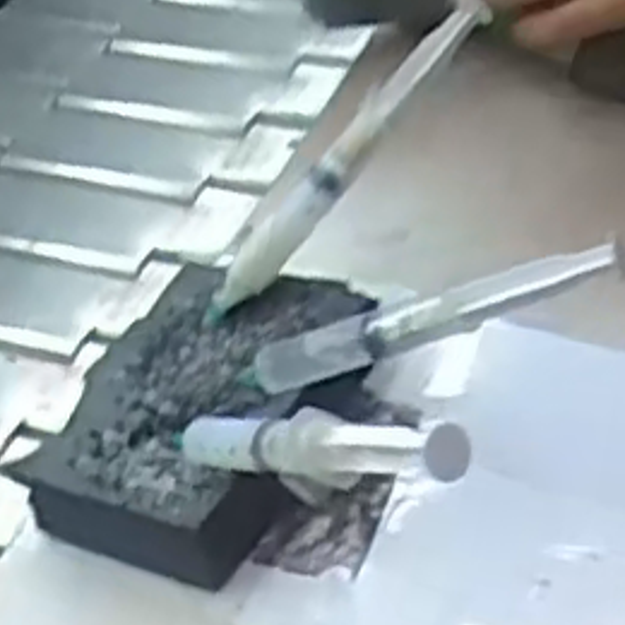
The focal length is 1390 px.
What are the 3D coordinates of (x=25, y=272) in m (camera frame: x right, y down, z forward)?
(-0.143, -0.019, 0.713)

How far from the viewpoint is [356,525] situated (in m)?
0.488

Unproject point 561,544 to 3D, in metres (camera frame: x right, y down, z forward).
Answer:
(0.085, 0.080, 0.470)

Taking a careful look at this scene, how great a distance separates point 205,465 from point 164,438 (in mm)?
28

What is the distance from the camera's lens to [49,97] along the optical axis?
860mm

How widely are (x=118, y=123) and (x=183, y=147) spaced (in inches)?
2.45

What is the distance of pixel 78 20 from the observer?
927mm

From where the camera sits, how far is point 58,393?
645 mm

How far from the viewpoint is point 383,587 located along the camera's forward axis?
0.549 metres

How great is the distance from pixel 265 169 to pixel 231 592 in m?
0.323

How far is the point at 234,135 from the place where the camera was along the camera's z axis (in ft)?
2.653

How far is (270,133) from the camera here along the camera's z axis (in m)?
0.809

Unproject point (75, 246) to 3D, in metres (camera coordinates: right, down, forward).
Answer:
(-0.120, -0.033, 0.723)

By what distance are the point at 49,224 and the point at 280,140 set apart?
14.4 centimetres

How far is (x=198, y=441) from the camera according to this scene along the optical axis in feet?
1.551

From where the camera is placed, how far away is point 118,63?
2.900 feet
